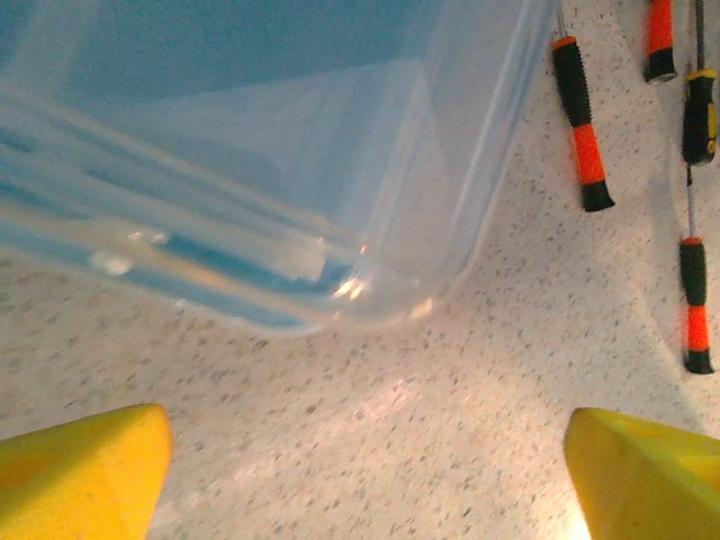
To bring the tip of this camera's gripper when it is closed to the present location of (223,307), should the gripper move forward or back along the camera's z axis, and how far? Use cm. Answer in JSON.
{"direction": "forward", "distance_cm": 7.6}

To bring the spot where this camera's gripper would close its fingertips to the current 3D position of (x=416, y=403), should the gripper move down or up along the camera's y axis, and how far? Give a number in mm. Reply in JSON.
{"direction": "down", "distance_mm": 30}

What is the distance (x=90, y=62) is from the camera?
146mm

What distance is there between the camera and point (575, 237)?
25.2cm

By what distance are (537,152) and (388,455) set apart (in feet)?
0.573

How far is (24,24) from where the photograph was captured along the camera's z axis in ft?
0.451

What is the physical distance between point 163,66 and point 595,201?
0.227m

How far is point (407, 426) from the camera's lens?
20.9 centimetres

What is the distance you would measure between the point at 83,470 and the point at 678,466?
91 millimetres

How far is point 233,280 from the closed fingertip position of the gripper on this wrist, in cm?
9.7

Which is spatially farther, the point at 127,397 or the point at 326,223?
the point at 326,223

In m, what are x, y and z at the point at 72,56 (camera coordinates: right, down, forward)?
(-0.095, -0.070, 0.143)

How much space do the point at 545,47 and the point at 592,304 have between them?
149 mm

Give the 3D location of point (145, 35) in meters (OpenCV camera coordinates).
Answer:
(-0.075, -0.082, 0.152)

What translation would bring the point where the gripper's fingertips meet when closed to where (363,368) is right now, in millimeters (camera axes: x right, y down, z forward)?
(1, 10, 104)

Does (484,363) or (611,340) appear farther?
(611,340)

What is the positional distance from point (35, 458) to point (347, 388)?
0.440ft

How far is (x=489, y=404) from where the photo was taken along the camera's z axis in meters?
0.231

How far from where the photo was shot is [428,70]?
203 mm

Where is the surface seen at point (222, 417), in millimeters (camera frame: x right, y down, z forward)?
(-54, 58, 171)

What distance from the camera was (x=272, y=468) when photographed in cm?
18.1

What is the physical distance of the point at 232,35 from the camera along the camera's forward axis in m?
0.164

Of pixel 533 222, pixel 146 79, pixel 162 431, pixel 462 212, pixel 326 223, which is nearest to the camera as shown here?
pixel 162 431

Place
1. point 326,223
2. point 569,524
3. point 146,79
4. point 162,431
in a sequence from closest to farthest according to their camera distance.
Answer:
point 162,431, point 146,79, point 326,223, point 569,524

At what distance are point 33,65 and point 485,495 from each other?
0.271 metres

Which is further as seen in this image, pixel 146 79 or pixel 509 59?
pixel 509 59

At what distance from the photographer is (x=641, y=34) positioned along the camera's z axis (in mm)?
269
